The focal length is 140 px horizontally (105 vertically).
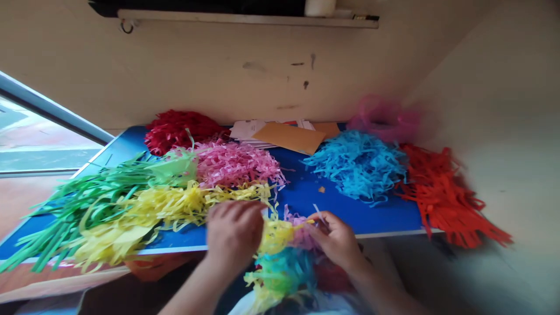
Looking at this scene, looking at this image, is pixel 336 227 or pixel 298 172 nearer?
pixel 336 227

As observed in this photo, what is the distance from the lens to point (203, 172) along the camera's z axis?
42.0 cm

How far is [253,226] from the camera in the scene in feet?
0.682

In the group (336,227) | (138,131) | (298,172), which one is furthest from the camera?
(138,131)

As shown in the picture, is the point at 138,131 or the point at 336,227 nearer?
the point at 336,227

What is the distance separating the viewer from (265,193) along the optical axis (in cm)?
41.9

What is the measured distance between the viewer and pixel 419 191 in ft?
1.334

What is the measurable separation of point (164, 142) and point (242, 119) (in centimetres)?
32.5

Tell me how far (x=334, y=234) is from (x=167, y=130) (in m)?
0.606

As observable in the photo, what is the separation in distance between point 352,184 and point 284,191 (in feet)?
0.672

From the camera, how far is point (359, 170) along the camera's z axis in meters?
0.410

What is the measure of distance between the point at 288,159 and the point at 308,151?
85 millimetres

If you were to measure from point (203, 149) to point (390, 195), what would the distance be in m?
0.603

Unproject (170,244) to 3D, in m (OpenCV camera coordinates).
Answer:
(-0.268, 0.273, 0.325)

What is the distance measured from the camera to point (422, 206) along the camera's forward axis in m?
0.395

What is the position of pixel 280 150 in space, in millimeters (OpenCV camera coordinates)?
(-11, -38, 539)

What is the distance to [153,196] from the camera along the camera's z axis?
1.110 feet

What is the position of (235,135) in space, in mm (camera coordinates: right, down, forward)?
(-196, -119, 564)

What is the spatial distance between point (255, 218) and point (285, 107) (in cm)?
55.0

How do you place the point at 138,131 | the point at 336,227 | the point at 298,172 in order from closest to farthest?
the point at 336,227 → the point at 298,172 → the point at 138,131

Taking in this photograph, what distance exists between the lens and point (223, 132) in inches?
22.92

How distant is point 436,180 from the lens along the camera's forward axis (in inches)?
15.64
